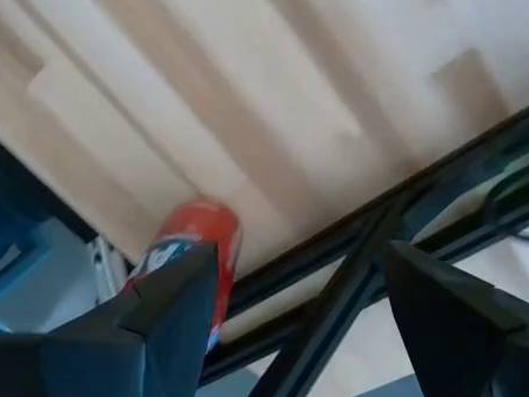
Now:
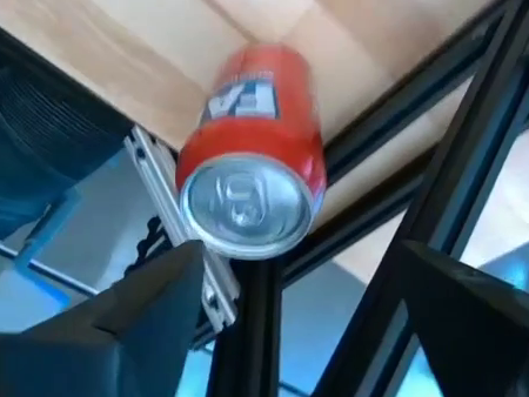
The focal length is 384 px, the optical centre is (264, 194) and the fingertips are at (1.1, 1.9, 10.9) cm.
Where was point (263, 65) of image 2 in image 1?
[198, 227]
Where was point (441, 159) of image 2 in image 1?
[310, 315]
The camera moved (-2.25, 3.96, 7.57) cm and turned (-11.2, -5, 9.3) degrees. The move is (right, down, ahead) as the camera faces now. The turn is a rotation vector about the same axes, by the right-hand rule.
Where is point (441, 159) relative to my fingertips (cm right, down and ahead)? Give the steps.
In image 1: (310, 315)
Lens distortion: small
With the camera's turn undone = (310, 315) rotated by (11.2, 5, -9.3) degrees = (355, 226)
Shift in x = 355 − 441 = -86 px
Pixels from centre = 355 − 264 = 91 px
Depth = (focal length × move right − pixels from centre × move ahead) ÷ shift = (384 × (-2.25) − 91 × 7.57) ÷ (-86) = (-864 − 688.87) ÷ (-86) = -1552.87 ÷ (-86) = 18.1 cm
Right of the camera = (x − centre x) × depth ÷ focal length = (441 − 264) × 18.1 ÷ 384 = 8.3 cm
Down from the camera = (y − centre y) × depth ÷ focal length = (159 − 194) × 18.1 ÷ 384 = -1.6 cm
Offset = (right, down, depth) − fingertips = (8.3, -1.6, 18.1) − (1.1, 1.9, 10.9) = (7.2, -3.5, 7.2) cm
If I closed now, would that point be between the fingertips? no
